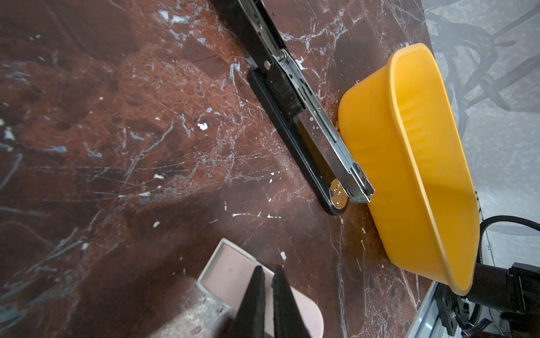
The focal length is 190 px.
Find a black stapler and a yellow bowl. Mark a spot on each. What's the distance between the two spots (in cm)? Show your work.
Black stapler: pixel (340, 170), depth ≈ 16.4 cm
Yellow bowl: pixel (398, 129), depth ≈ 15.7 cm
Gap across the image ≈ 5.5 cm
Depth gap = 16.4 − 15.7 = 0.7 cm
Straight-line distance = √(gap across the image² + depth gap²) = √(5.5² + 0.7²) = 5.5 cm
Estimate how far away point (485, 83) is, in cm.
47.6
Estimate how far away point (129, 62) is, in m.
0.113
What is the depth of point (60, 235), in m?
0.089
